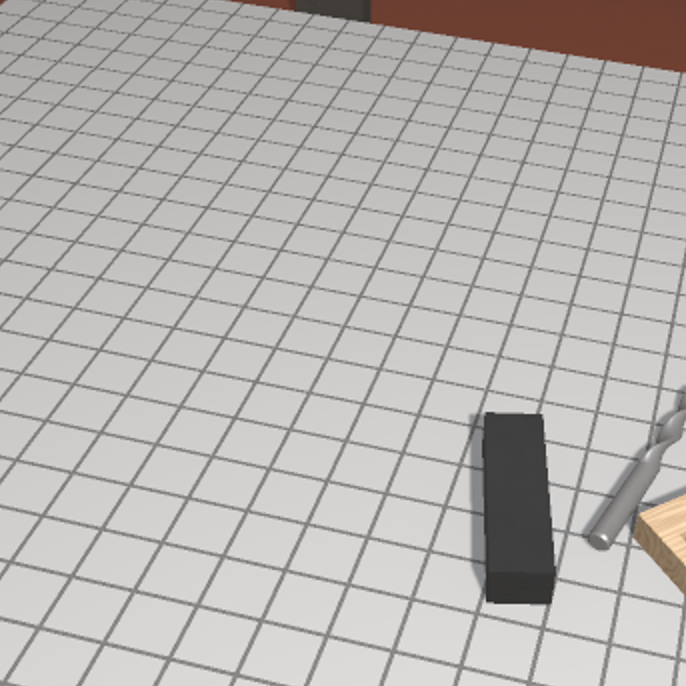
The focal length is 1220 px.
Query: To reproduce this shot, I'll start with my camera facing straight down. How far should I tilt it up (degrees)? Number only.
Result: 51
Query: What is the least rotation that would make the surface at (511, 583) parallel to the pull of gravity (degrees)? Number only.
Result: 1
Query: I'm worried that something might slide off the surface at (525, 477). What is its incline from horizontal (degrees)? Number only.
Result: 0
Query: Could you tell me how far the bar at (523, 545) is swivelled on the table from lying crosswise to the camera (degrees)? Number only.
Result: 86
